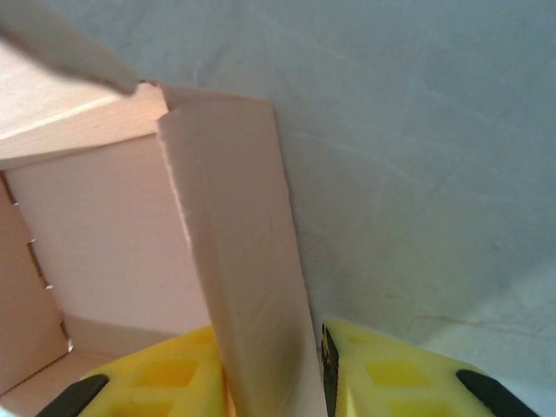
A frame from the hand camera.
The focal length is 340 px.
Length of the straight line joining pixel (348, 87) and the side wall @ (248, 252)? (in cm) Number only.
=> 4.5
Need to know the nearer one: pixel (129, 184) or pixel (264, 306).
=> pixel (264, 306)
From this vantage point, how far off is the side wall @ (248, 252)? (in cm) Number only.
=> 7.2
